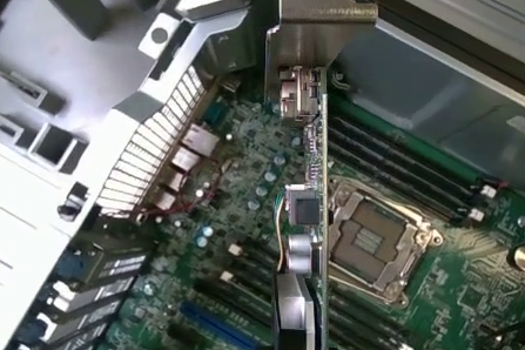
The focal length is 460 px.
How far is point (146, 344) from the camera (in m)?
0.364
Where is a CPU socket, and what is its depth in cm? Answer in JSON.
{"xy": [381, 237], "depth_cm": 36.3}
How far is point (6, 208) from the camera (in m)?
0.400
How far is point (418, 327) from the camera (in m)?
0.356
